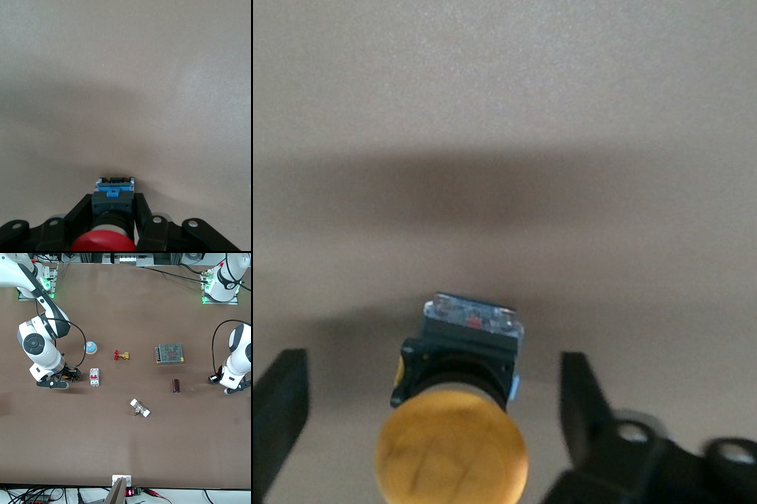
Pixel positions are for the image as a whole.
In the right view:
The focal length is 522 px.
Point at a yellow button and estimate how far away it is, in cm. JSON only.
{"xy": [448, 450], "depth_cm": 12.6}
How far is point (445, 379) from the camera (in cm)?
14.4
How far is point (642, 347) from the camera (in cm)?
20.1
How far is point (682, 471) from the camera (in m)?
0.104
